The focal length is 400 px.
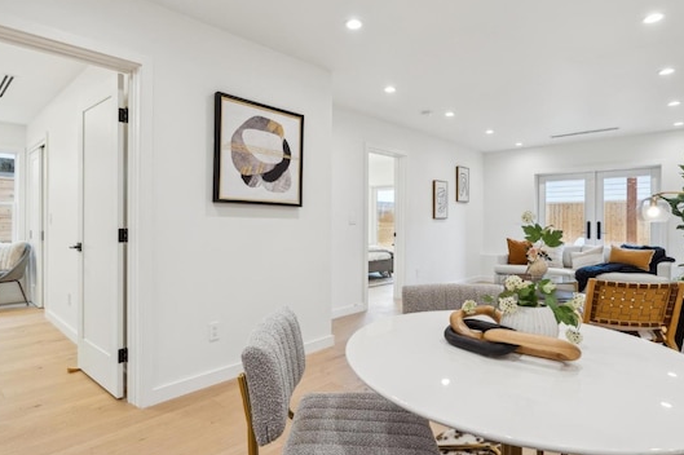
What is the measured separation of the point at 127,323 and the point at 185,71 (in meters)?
1.61

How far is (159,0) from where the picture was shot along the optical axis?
242cm

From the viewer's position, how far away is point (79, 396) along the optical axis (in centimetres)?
261

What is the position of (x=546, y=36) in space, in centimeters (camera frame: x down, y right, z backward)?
(-133, 143, -277)

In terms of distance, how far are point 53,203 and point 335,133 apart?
305 cm

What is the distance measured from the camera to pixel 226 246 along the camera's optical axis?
9.21ft

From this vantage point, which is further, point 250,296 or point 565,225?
point 565,225

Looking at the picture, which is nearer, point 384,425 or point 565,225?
point 384,425

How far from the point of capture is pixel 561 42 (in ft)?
9.32

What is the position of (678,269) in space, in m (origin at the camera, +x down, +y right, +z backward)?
(0.58, 4.62, -5.38)

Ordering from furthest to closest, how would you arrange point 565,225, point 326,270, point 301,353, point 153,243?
1. point 565,225
2. point 326,270
3. point 153,243
4. point 301,353

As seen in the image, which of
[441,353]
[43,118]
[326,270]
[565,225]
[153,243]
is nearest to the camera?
[441,353]

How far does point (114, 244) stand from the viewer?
2.52 m

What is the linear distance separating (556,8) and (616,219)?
4995mm

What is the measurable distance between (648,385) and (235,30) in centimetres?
290

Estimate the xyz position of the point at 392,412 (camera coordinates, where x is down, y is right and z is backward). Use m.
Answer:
(0.62, 0.17, -1.33)

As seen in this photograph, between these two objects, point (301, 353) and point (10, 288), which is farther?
point (10, 288)

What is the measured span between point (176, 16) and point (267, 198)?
1279mm

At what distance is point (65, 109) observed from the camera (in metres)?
3.92

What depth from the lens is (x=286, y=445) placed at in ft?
3.99

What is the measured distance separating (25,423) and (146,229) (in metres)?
1.23

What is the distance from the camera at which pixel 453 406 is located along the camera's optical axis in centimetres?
89

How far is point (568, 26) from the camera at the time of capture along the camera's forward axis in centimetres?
260
